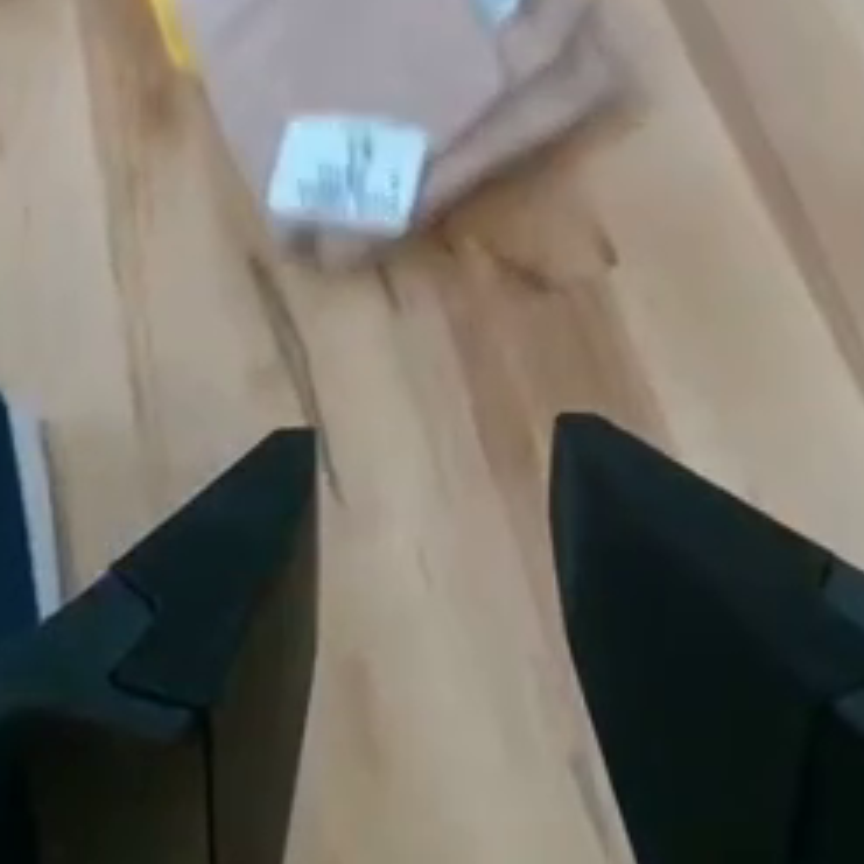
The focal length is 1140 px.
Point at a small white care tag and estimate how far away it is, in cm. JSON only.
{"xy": [348, 166], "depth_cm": 37.4}
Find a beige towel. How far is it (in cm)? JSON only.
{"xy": [393, 12], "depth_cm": 39.0}
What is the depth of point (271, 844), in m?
0.080
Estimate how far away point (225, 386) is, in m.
0.393
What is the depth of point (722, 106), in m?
0.349
